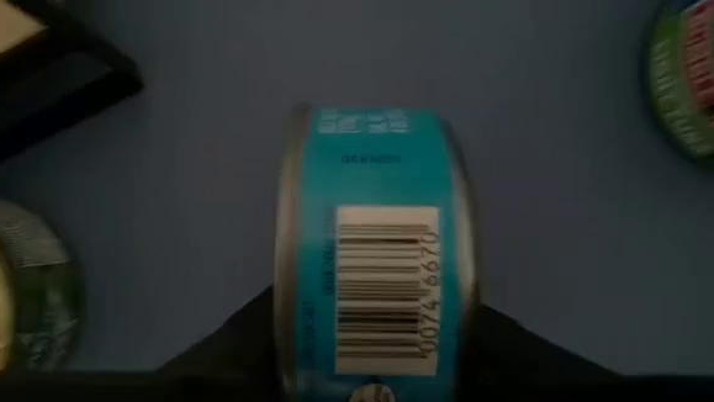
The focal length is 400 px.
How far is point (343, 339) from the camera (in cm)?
6.8
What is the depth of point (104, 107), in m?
0.16
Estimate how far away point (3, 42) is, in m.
0.11
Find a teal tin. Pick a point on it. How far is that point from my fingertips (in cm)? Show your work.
Where the fingertips would meet: pixel (362, 296), depth ≈ 11.0 cm
Teal tin: pixel (375, 244), depth ≈ 6.8 cm
Forward = object depth − fingertip depth = 6.8 − 11.0 = -4.2 cm
Right of the fingertips ≈ -0.2 cm
Down from the fingertips ≈ -1.6 cm
Straight-line distance = √(forward² + right² + down²) = √((-4.2)² + (-0.2)² + (-1.6)²) = 4.5 cm
